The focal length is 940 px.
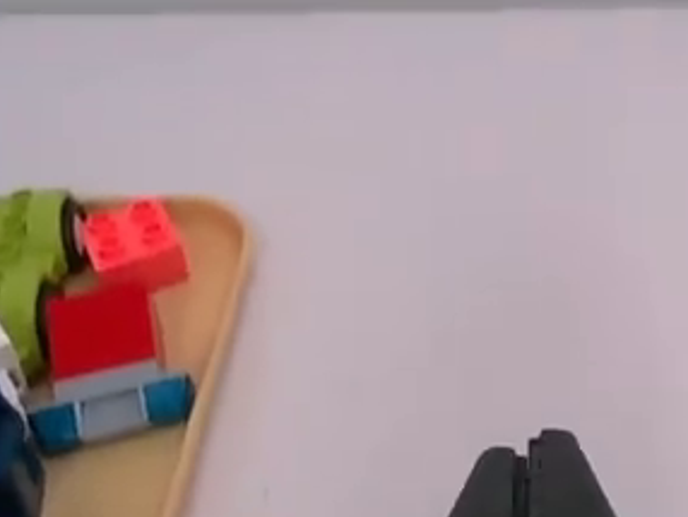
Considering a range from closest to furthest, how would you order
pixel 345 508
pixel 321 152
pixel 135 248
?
1. pixel 345 508
2. pixel 135 248
3. pixel 321 152

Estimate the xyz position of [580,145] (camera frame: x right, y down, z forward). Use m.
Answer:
(0.110, -0.052, 0.426)

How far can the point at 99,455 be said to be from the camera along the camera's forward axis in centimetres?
32.8

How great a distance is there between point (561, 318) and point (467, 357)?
39 mm

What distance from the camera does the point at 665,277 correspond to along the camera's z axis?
0.356m

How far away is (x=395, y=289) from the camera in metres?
0.371

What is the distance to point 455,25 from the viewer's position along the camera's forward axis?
0.525m

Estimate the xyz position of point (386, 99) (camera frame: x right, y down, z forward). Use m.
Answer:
(0.021, -0.080, 0.471)

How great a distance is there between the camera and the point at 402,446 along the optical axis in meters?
0.317

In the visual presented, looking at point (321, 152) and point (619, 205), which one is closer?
point (619, 205)

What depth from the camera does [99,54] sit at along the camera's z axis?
0.536 m

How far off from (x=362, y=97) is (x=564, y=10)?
14.4 cm

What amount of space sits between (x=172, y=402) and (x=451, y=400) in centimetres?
9.1

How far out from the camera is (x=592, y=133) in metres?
0.433

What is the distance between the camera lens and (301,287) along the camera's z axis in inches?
14.91

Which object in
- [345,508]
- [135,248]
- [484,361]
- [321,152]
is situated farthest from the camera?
[321,152]

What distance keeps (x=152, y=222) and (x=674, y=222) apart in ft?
0.688

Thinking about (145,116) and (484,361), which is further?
(145,116)

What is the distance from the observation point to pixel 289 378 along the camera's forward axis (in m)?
0.344

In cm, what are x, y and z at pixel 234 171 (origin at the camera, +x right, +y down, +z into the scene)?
(-4.8, -4.0, 43.9)

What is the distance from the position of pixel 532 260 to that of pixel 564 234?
21 mm

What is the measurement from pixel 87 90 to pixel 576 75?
0.826 ft

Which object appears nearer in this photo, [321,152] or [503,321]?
[503,321]
